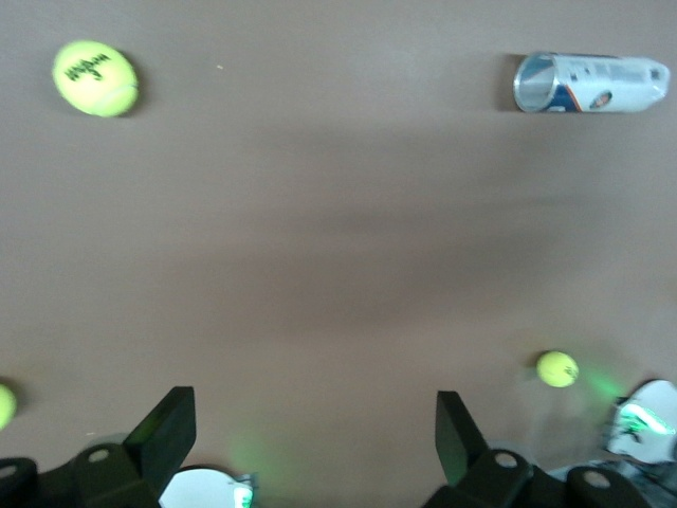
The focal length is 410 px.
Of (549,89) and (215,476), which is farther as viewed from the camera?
(215,476)

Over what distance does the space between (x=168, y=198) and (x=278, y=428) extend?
1.358 feet

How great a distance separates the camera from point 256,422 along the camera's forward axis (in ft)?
2.174

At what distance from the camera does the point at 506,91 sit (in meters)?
0.583

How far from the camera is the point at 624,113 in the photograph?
66.3cm

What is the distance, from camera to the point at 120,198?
0.480 meters

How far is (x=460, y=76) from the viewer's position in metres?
0.554

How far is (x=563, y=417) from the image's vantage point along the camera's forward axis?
926 millimetres

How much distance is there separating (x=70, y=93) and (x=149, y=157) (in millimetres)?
102

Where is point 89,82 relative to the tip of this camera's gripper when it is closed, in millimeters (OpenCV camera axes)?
(-226, -228, 216)

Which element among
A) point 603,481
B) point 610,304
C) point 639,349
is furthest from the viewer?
point 639,349

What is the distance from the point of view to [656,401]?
0.961m

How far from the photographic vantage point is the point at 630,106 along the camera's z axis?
23.42 inches

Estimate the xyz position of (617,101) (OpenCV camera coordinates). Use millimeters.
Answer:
(387, -221, 570)

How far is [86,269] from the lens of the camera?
1.630 feet

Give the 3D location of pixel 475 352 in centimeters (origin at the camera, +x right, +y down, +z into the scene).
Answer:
(24.8, 17.5, 75.8)

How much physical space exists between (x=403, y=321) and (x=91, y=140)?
0.501 meters

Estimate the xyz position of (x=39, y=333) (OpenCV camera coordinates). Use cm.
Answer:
(-37.7, 9.4, 50.7)

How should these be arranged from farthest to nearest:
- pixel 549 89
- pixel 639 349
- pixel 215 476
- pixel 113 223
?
1. pixel 639 349
2. pixel 215 476
3. pixel 549 89
4. pixel 113 223

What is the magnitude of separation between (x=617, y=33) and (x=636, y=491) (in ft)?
2.380

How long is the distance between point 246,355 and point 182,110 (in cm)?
34.7

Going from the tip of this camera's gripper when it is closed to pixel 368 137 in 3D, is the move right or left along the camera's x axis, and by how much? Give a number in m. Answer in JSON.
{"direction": "right", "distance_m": 0.046}

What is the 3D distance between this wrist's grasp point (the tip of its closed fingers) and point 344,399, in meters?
0.567

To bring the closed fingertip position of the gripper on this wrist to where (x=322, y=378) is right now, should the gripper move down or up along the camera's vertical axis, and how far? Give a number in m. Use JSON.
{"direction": "down", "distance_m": 0.133}

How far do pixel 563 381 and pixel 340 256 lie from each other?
53.5 cm

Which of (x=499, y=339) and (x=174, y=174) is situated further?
(x=499, y=339)

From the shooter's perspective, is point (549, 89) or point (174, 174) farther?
point (549, 89)
